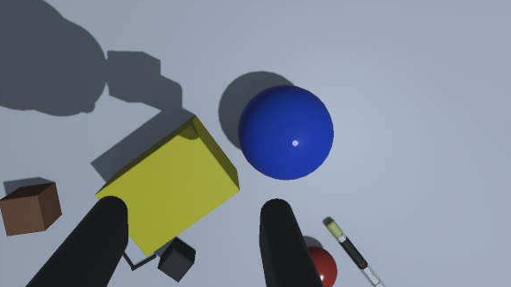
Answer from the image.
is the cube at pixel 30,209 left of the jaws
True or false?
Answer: True
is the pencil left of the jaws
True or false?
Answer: False
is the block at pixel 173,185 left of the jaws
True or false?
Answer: True
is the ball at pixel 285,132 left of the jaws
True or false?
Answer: False
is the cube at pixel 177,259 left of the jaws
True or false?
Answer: True
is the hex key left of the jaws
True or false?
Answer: True
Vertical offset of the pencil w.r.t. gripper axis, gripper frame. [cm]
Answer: 12.0 down
